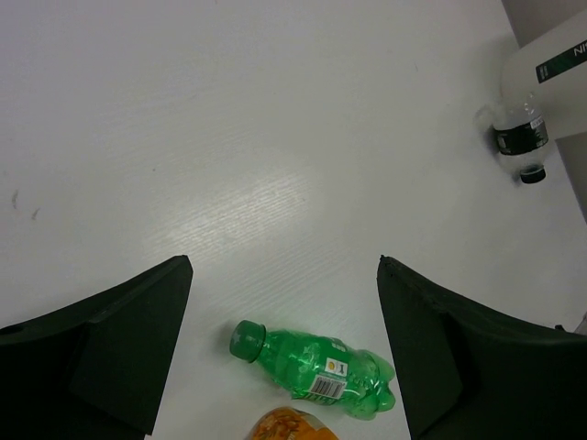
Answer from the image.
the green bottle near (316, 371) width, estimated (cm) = 5.2
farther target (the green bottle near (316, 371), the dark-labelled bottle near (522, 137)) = dark-labelled bottle
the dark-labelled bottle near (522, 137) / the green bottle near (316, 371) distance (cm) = 44.9
